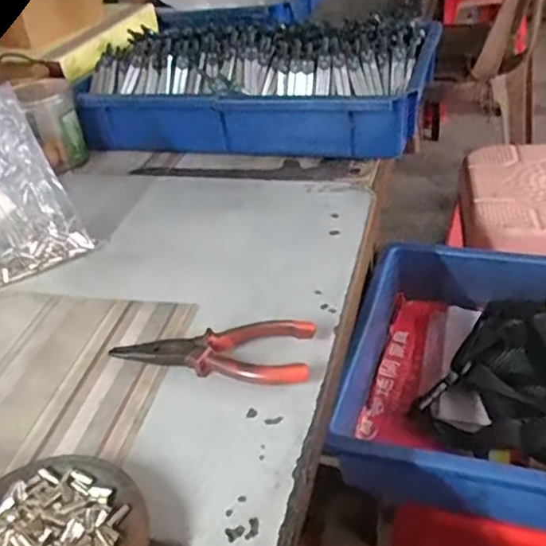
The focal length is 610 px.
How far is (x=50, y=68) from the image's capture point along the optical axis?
792 mm

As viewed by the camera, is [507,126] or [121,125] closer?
[121,125]

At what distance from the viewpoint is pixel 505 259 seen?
2.151 ft

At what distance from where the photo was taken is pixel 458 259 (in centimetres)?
67.8

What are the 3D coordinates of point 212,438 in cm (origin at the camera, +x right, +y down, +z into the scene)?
(-3.8, 10.5, 38.7)

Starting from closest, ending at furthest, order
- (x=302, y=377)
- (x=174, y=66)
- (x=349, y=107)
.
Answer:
1. (x=302, y=377)
2. (x=349, y=107)
3. (x=174, y=66)

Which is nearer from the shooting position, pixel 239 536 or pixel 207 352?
pixel 239 536

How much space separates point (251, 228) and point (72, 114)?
28.9 cm

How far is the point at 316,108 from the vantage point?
65.9 cm

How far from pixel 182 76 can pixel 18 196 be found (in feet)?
0.93

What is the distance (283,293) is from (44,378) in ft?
0.63

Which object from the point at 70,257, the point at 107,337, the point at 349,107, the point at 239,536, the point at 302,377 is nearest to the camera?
the point at 239,536

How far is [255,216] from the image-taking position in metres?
0.60

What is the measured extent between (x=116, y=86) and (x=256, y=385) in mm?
502

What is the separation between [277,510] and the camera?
1.118 feet

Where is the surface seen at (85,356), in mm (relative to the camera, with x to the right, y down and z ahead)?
(-140, 63, 459)

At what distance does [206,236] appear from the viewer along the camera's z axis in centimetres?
58.1

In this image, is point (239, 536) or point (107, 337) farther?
point (107, 337)

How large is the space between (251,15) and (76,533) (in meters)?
0.88

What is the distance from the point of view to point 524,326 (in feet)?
2.10

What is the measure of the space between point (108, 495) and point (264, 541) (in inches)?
3.57

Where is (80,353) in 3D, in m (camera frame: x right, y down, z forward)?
(-0.145, 0.061, 0.463)

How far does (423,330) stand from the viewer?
68.0 centimetres
